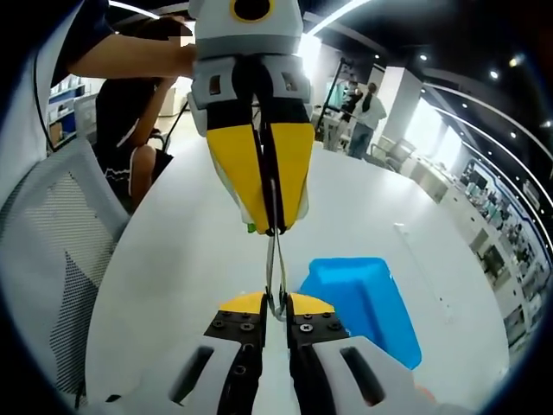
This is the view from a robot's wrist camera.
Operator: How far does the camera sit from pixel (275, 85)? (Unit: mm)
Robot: 91 millimetres.
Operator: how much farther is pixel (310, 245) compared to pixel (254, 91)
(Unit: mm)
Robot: 193 millimetres.
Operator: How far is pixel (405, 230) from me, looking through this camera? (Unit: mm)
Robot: 413 millimetres.
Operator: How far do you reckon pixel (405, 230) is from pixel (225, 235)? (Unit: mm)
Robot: 453 millimetres.
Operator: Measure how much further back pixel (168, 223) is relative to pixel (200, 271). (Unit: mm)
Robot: 41 millimetres.
